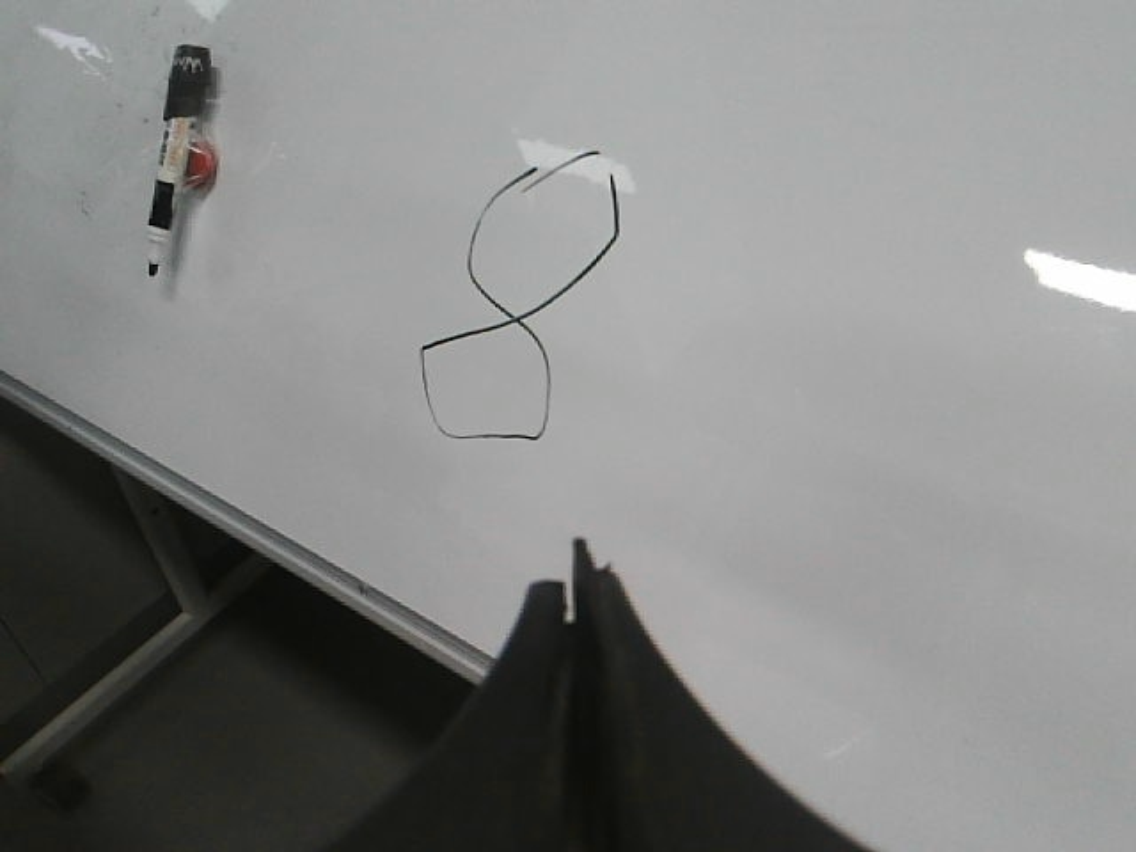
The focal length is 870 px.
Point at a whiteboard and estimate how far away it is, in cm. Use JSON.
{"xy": [838, 435], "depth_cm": 36.0}
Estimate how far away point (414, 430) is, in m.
0.482
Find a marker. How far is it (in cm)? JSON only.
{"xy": [190, 71], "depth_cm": 51.4}
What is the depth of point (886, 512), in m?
0.351
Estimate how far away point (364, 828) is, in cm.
6.4
